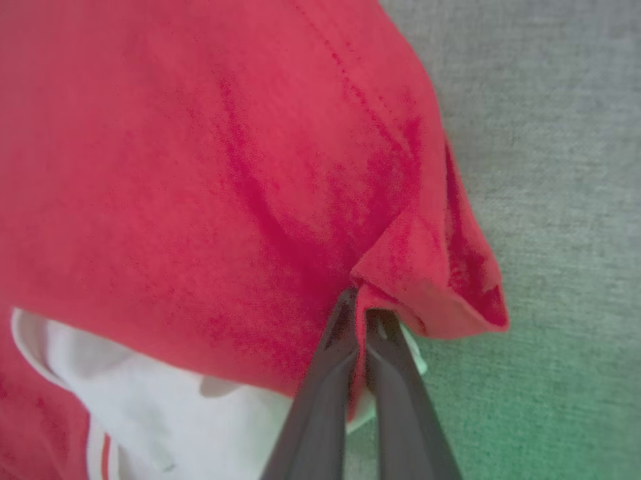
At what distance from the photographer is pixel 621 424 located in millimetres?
80

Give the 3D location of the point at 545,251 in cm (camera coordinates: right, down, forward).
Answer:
(6.3, 0.3, 8.7)

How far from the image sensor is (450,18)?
0.297ft

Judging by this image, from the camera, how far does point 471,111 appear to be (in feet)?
0.304

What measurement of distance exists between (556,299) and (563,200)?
0.091 feet

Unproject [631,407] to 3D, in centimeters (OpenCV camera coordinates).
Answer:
(8.4, 4.6, 7.9)

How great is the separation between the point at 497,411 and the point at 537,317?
0.031 metres

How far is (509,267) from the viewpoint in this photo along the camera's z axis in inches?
3.59

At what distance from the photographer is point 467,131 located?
0.094 metres

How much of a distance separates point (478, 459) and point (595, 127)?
0.334 ft

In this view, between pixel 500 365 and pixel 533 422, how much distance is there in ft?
0.061

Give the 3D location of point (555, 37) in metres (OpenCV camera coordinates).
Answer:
(0.063, -0.055, 0.081)

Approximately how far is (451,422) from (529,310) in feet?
0.138

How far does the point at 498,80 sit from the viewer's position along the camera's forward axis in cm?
8.9

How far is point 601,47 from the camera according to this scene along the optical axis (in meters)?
0.077

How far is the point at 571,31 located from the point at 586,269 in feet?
0.211

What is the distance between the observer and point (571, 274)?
0.085 meters

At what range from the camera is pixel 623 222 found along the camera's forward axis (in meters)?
0.080
